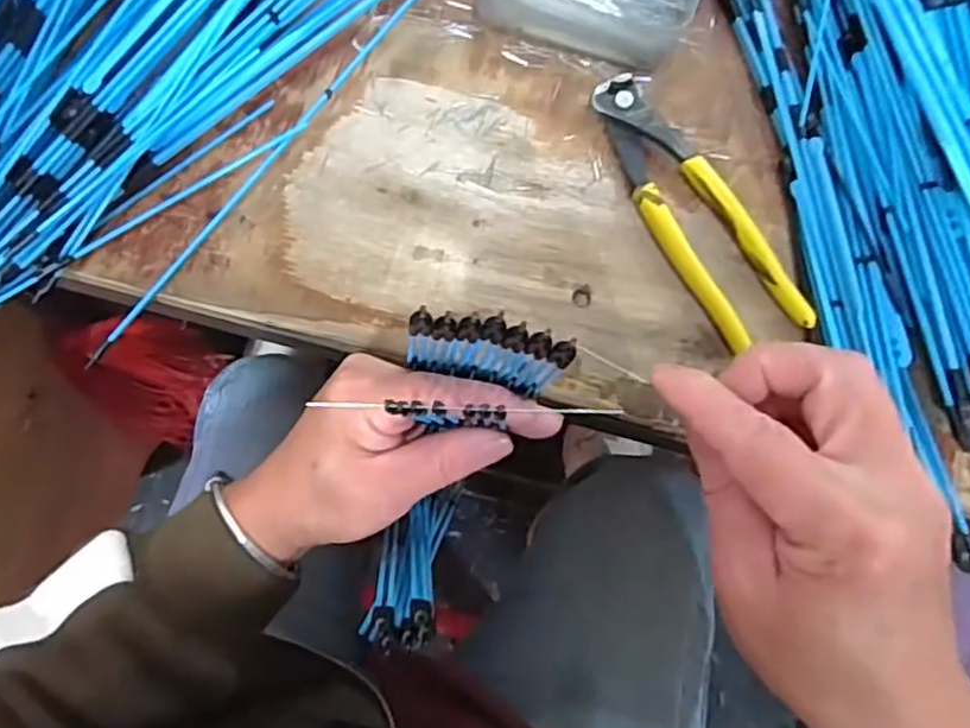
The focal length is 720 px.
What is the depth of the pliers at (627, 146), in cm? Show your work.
Edges: (623, 73), (807, 338)
True size across the line of sight ≈ 17.2 cm
Size in the image = √((807 - 623)² + (338 - 73)²) = 323 px
Depth = focal length · true size / size in the image = 720 · 17.2 / 323 = 38.3 cm
